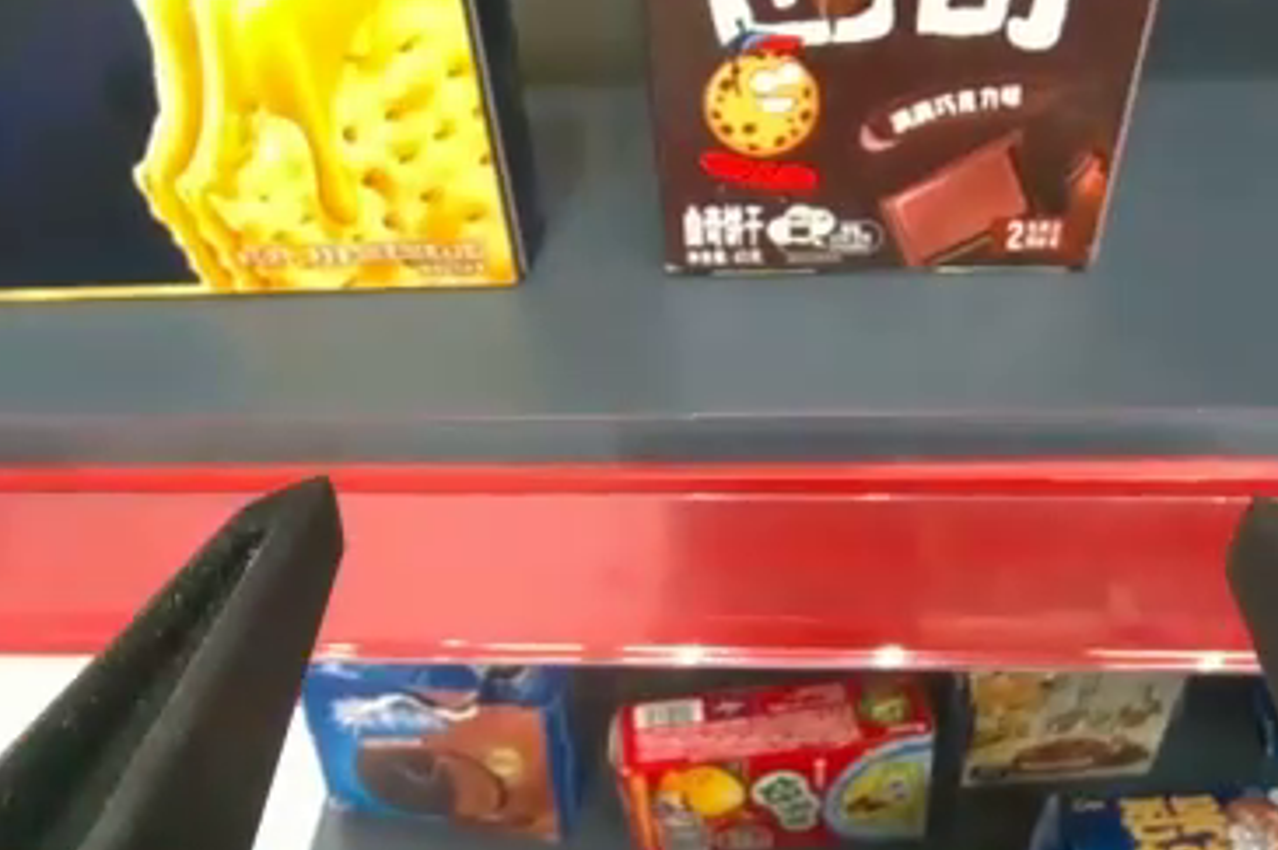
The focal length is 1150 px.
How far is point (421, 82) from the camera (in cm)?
21.1
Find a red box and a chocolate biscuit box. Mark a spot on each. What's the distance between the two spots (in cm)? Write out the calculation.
Red box: pixel (775, 767), depth: about 50.4 cm
Chocolate biscuit box: pixel (891, 85), depth: about 20.0 cm
Difference in the image plane: about 16.5 cm
Depth difference = 50.4 - 20.0 = 30.4 cm
Total distance = sqrt(difference in the image plane^2 + depth difference^2) = sqrt(16.5^2 + 30.4^2) = 34.6 cm
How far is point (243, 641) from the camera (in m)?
0.10
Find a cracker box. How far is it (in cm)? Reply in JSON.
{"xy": [5, 124], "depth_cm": 21.1}
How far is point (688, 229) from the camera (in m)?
0.22
